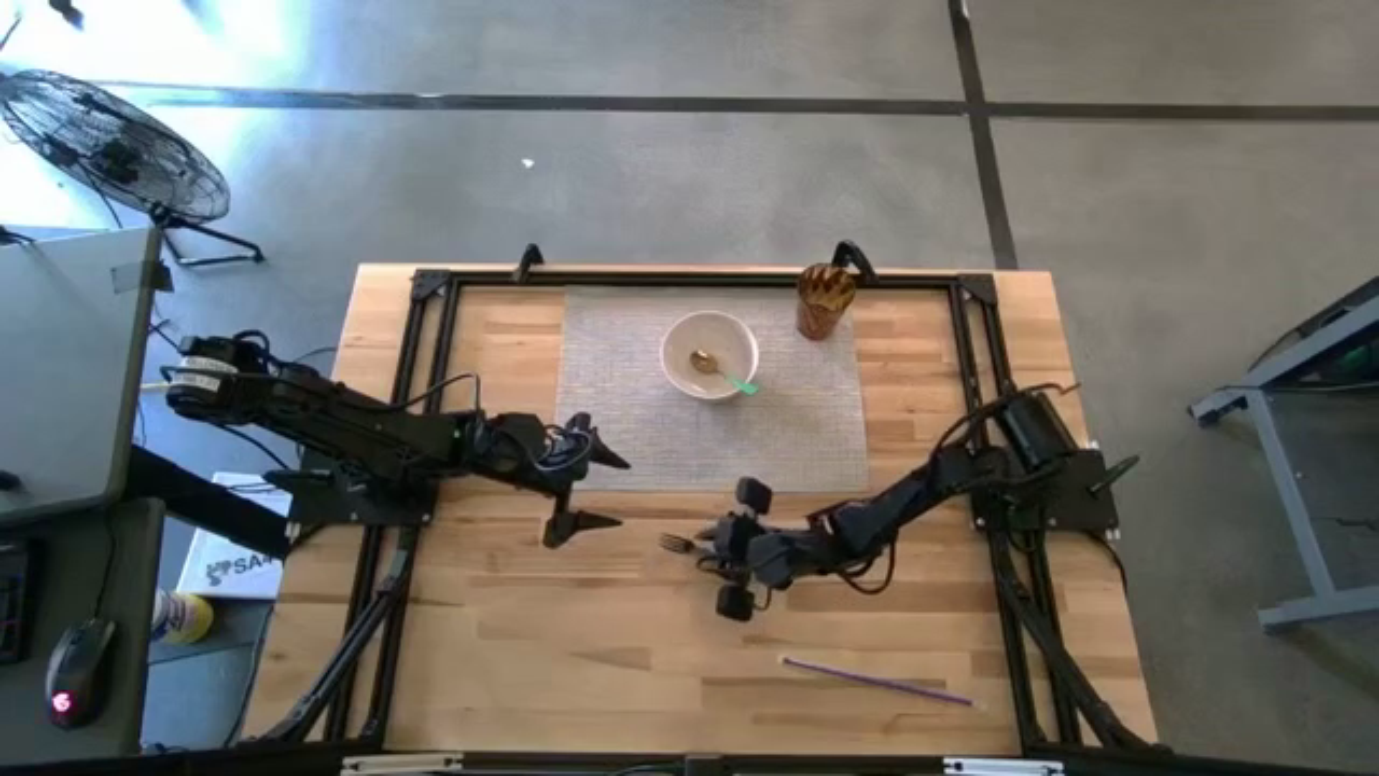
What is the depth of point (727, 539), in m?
0.865
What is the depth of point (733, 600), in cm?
88.5
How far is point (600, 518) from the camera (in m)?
0.910
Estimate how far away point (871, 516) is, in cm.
80.9
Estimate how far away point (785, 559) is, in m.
0.799
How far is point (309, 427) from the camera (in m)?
0.805
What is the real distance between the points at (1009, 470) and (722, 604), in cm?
41.6
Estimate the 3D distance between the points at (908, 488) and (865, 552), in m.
0.115
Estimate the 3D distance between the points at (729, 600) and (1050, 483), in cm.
44.0
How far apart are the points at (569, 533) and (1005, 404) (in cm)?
52.5
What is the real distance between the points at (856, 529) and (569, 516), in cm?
35.5
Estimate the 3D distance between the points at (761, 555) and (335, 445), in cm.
53.7
